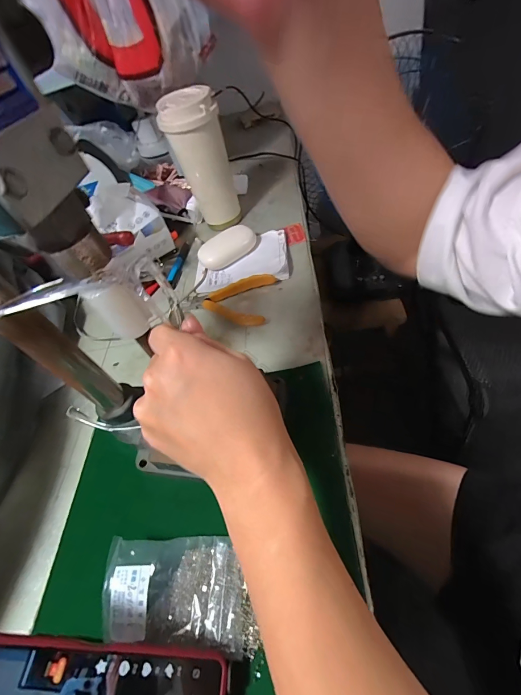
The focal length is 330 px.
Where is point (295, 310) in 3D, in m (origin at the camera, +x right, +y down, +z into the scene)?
(0.046, -0.049, 0.433)

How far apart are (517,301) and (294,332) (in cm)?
22.9

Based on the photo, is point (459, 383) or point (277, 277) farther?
point (459, 383)

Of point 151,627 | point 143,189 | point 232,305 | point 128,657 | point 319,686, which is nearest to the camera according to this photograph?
point 319,686

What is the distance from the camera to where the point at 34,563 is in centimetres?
30.9

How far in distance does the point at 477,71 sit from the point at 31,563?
5.251 ft

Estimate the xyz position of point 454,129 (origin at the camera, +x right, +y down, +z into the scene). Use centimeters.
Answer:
(76.5, -86.0, 129.0)

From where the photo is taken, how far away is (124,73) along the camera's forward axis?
484 millimetres

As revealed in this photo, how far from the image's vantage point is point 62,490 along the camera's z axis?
13.74 inches

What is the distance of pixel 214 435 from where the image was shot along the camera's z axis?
18.1 cm

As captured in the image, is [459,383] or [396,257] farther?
[459,383]

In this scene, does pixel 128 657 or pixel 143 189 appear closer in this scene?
pixel 128 657

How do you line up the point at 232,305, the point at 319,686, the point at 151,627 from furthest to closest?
the point at 232,305 > the point at 151,627 > the point at 319,686

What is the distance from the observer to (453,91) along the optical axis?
1121 mm

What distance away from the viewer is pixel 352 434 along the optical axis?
39.36 inches

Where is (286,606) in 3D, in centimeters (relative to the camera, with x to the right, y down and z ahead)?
(1.2, 12.3, 15.5)

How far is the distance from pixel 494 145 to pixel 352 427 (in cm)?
133.8

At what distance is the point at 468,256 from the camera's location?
24.8cm

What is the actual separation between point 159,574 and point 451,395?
970 mm

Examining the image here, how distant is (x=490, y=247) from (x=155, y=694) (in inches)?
14.22

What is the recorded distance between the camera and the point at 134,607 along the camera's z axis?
24.1 cm

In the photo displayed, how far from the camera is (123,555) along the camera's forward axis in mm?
262

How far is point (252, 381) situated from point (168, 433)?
0.057 meters
